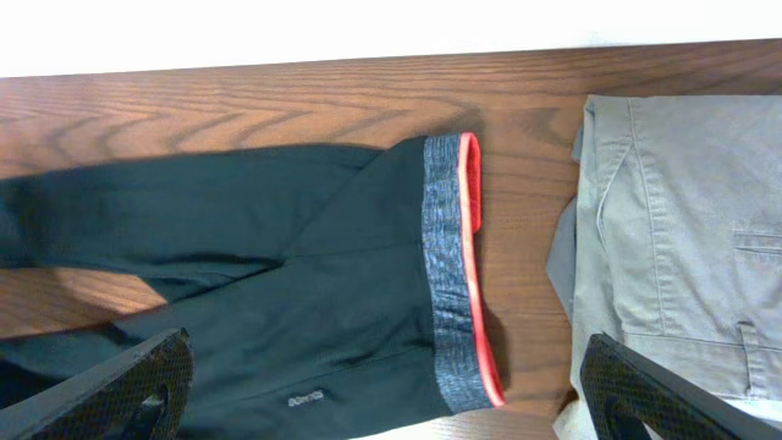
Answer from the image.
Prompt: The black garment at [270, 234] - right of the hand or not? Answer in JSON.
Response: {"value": false}

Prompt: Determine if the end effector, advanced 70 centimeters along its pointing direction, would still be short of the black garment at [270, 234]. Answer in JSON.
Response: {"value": false}

